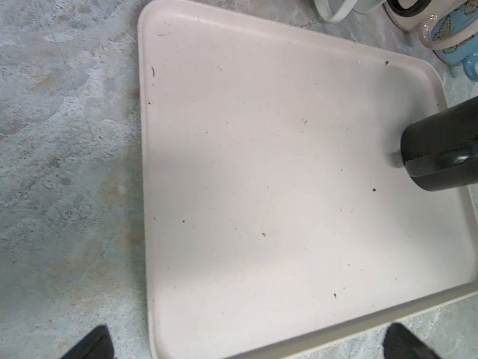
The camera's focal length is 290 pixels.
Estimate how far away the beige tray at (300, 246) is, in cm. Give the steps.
True span ≈ 27.3 cm
Edge pixels: (308, 30), (319, 346)
Apparent span = √((319 - 308)² + (346 - 30)²) = 316 px
Distance = focal length · true span / apparent span = 290 · 27.3 / 316 = 25.1 cm
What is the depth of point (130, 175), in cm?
20.3
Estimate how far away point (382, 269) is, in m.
0.280
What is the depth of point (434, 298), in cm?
29.7
